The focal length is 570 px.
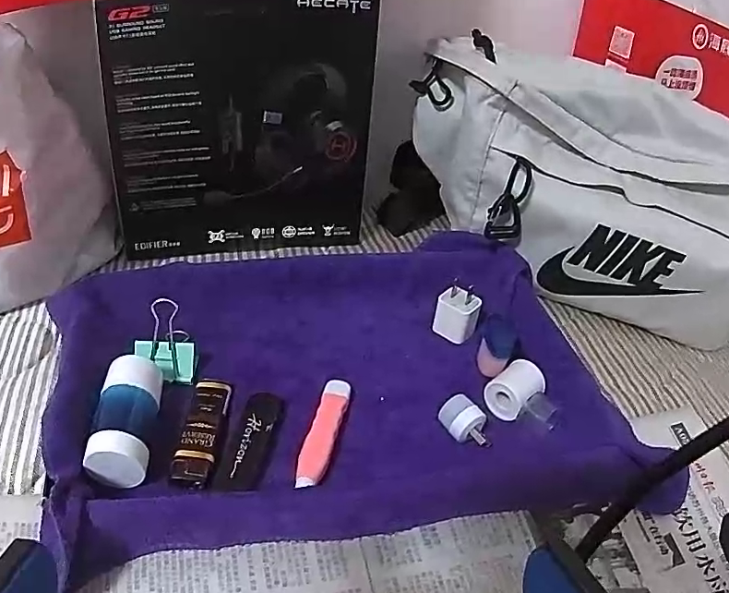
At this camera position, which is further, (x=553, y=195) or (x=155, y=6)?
(x=553, y=195)

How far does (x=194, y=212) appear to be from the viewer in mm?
455

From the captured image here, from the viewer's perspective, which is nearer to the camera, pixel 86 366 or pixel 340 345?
pixel 86 366

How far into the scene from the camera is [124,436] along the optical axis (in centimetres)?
27.0

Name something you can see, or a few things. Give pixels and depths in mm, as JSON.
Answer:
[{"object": "black headset box", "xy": [241, 122], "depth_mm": 420}, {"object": "purple towel", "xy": [347, 334], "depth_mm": 406}, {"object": "grey Nike bag", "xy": [624, 196], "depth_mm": 417}, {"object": "pink pen", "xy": [324, 433], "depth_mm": 315}, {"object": "green binder clip", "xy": [167, 357], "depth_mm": 348}, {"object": "small white adapter", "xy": [462, 417], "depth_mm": 325}]

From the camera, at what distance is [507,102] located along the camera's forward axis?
402mm

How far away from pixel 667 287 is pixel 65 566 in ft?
1.504

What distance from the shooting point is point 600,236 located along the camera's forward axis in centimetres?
41.6

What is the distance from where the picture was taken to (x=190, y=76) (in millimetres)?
386

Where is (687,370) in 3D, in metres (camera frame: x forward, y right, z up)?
(0.425, 0.277, -0.052)

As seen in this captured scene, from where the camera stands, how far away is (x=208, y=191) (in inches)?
17.64

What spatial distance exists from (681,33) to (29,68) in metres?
0.552

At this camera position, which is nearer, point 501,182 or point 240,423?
point 240,423

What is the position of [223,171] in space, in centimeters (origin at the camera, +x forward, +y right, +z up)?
(44.0, -11.0, 10.3)

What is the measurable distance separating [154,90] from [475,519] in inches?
14.35

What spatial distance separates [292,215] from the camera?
1.580ft

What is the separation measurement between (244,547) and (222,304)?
191mm

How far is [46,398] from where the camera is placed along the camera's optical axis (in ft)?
1.089
